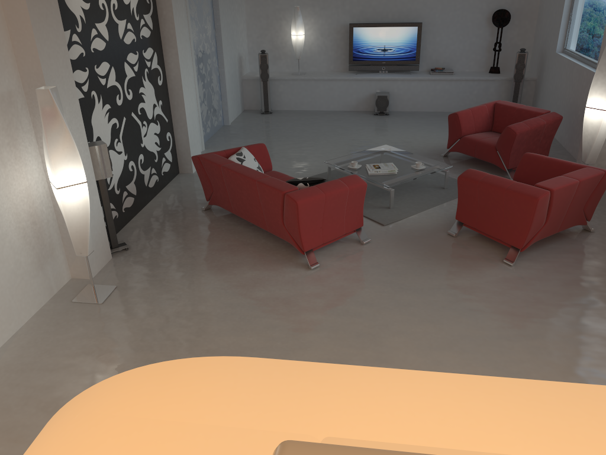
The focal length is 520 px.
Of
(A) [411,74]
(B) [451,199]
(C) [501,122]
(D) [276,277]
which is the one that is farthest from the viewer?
(A) [411,74]

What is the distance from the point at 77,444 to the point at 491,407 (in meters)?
0.81

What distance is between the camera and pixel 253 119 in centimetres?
986

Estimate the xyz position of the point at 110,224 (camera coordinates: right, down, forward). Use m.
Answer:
(-1.89, -0.03, 5.16)

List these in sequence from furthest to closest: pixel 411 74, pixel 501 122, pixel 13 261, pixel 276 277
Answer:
pixel 411 74
pixel 501 122
pixel 276 277
pixel 13 261

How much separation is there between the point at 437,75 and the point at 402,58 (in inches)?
29.6

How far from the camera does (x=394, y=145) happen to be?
27.0ft

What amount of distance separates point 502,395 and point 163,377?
702 millimetres

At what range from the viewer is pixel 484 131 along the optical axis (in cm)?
747

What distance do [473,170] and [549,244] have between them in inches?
41.6

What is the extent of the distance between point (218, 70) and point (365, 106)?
2.92 meters

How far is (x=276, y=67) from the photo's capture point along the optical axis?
1074 cm

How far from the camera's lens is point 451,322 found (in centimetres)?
410

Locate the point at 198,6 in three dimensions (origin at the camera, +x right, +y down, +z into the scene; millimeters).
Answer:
(-1601, -3388, 8045)

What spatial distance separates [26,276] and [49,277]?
0.97ft

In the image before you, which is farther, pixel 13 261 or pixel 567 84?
pixel 567 84

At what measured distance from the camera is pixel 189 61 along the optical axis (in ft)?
22.9

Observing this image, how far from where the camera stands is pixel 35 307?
435 centimetres

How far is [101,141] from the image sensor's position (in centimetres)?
490

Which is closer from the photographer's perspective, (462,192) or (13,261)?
(13,261)

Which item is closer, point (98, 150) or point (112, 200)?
point (98, 150)

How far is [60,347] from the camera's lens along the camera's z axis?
12.9 feet

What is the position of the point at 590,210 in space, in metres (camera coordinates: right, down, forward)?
(2.84, -0.17, 5.18)
